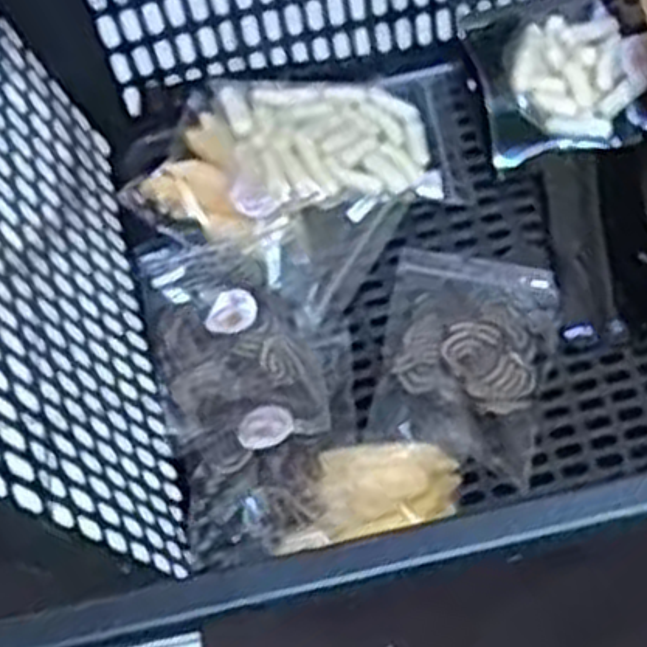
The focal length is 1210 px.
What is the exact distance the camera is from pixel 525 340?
2.250ft

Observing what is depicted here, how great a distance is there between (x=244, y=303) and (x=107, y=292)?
0.238 feet

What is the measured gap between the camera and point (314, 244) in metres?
0.715

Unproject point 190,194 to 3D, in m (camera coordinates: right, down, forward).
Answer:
(-0.075, -0.073, 0.721)

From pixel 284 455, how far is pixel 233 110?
219 millimetres

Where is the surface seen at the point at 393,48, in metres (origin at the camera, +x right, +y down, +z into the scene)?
(0.045, -0.169, 0.767)

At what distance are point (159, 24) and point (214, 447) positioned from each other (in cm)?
24.2

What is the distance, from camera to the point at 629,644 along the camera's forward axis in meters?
0.617

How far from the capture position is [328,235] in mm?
716

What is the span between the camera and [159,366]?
27.33 inches

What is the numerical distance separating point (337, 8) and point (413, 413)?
0.251 meters

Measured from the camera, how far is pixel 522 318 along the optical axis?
0.693 metres

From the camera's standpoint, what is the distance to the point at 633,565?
622 millimetres

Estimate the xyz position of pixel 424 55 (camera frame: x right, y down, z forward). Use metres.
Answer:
(0.064, -0.166, 0.767)

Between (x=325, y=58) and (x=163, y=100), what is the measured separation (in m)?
0.102

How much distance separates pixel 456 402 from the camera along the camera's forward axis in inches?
25.84

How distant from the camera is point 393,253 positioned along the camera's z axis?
719 millimetres

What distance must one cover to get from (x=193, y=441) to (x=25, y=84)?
199 millimetres
